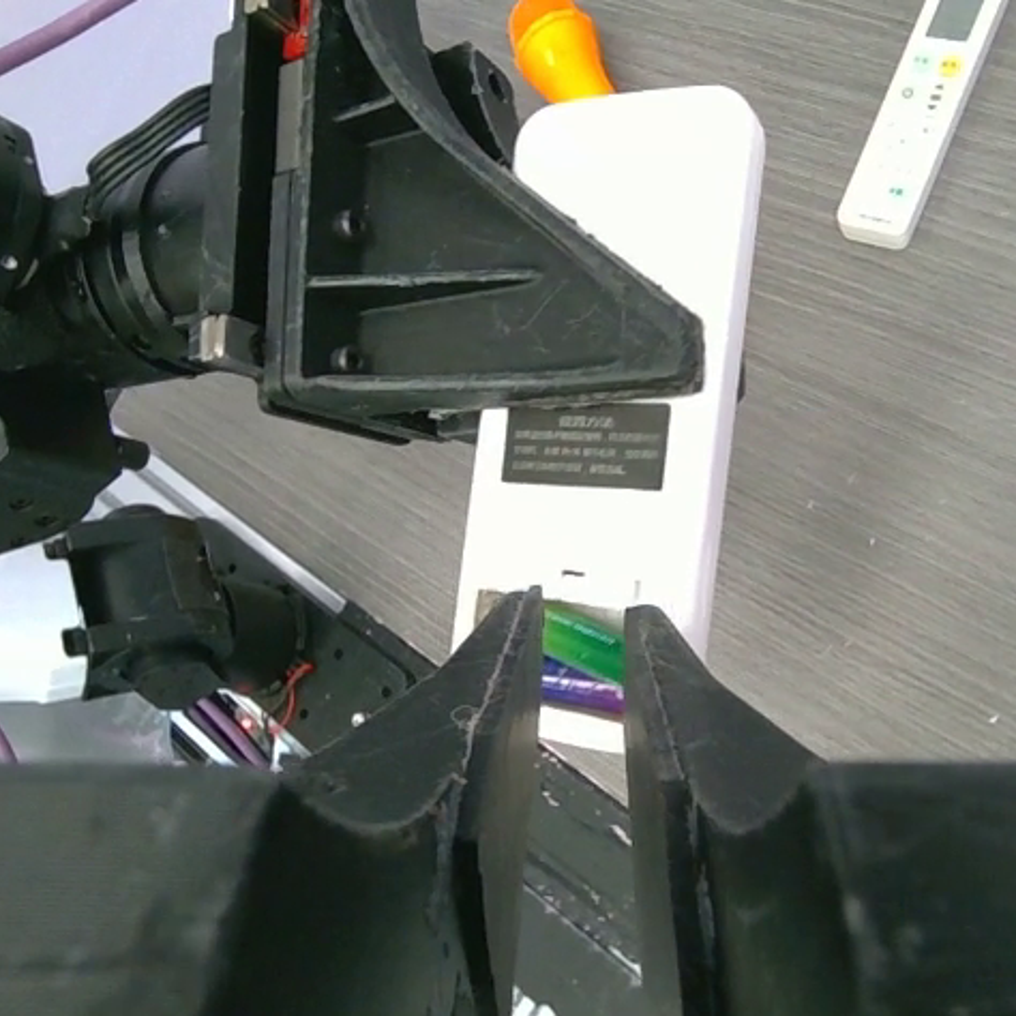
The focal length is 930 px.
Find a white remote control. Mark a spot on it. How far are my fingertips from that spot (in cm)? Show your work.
Where the fingertips would meet: at (577, 623), depth ≈ 14.9 cm
White remote control: at (922, 76), depth ≈ 45.7 cm
Forward = object depth − fingertip depth = 45.7 − 14.9 = 30.8 cm
Right of the fingertips ≈ 16.5 cm
Down from the fingertips ≈ -23.6 cm
Total distance = √(forward² + right² + down²) = √(30.8² + 16.5² + (-23.6)²) = 42.2 cm
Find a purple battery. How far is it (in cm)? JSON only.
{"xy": [569, 686], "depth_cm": 18.2}
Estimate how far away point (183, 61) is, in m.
0.647
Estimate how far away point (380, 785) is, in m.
0.075
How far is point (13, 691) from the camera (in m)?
0.401
